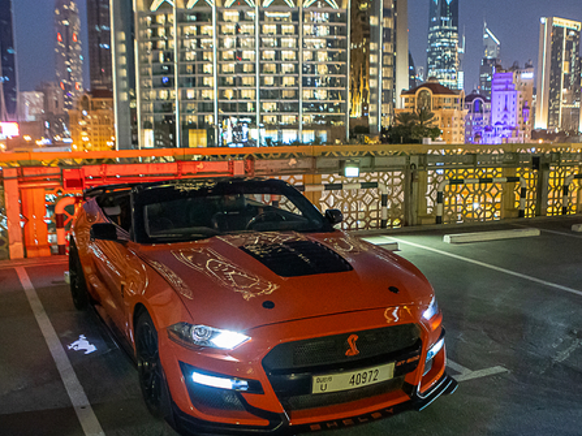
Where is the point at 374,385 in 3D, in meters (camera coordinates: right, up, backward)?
(0.47, -0.94, -3.35)

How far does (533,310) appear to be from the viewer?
630 cm

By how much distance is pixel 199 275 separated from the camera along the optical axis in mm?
3802

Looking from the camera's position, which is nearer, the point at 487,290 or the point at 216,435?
the point at 216,435

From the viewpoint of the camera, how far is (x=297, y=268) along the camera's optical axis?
379 centimetres

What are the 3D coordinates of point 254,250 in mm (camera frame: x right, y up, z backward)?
(-248, -225, -4194)

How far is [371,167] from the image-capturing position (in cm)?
1141

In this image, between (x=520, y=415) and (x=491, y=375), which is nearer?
(x=520, y=415)

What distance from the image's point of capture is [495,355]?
4.98m

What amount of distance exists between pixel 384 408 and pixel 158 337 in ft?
4.55

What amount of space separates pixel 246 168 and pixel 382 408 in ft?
23.7

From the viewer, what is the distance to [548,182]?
13363mm

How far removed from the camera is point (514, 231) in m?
10.8

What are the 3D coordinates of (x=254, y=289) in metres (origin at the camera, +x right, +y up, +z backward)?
(-0.21, -0.42, -3.53)

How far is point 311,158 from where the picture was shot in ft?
35.6

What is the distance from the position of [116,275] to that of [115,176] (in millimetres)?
4997

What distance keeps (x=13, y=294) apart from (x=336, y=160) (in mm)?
5853

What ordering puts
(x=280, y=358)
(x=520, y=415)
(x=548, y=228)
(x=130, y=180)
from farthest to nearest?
(x=548, y=228), (x=130, y=180), (x=520, y=415), (x=280, y=358)

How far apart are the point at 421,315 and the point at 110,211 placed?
11.4 feet

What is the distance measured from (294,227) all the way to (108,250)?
1.55 meters

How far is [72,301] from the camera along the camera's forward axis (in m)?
7.11

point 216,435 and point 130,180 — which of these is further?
point 130,180

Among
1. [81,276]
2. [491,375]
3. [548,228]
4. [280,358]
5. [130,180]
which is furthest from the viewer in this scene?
[548,228]
